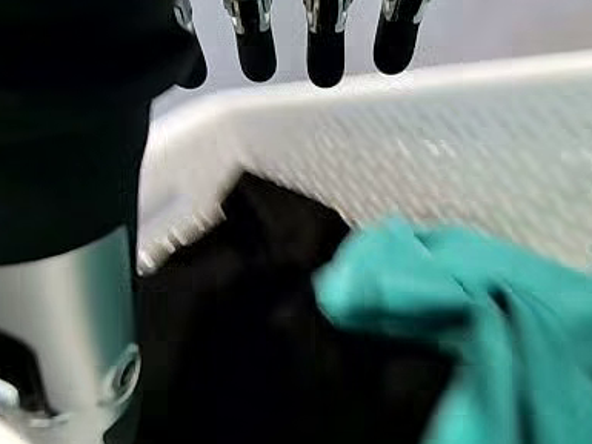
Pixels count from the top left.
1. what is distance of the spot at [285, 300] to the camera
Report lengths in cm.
25.4 centimetres
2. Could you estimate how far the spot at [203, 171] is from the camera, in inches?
12.8 inches
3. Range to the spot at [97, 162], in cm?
6.5 centimetres
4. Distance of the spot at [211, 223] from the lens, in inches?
12.5 inches
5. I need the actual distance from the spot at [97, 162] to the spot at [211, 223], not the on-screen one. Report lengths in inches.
10.0 inches
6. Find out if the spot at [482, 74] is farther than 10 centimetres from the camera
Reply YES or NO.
YES
